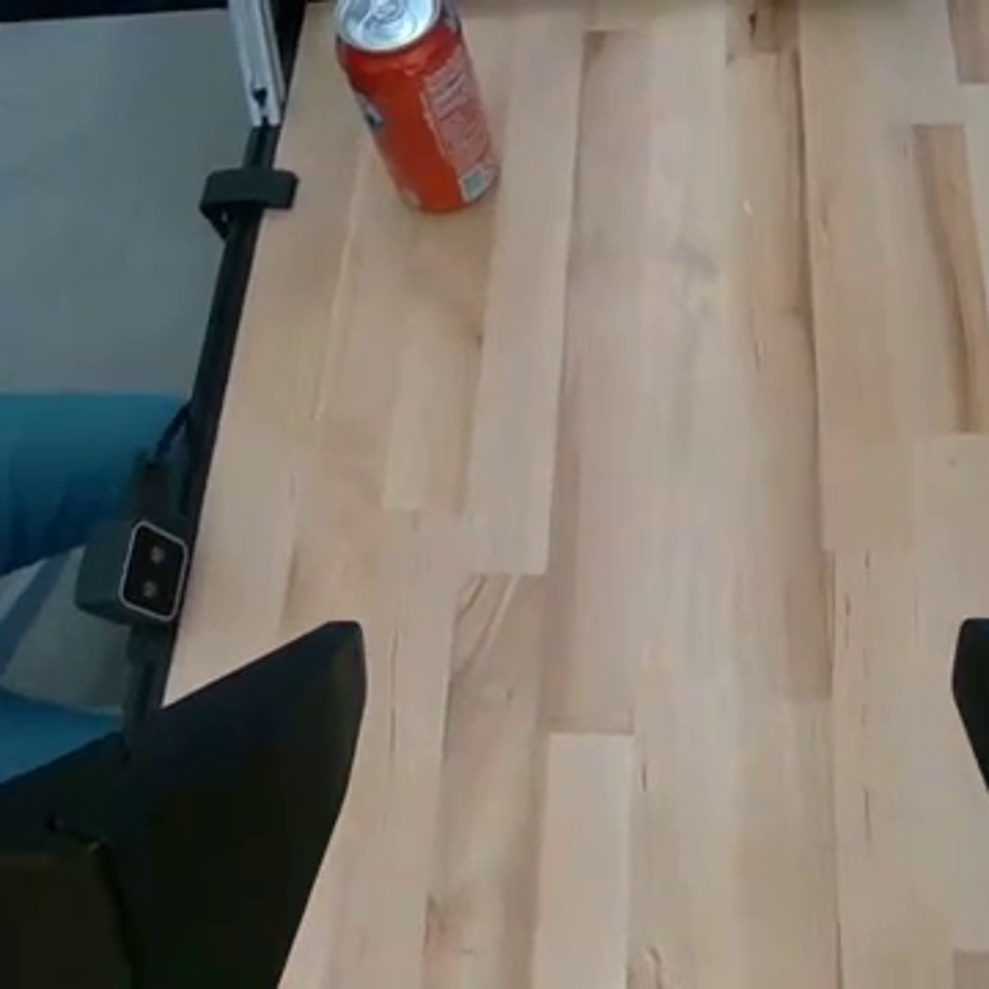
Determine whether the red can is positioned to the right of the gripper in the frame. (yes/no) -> no
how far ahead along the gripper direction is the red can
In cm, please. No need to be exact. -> 39 cm
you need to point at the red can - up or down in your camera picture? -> up
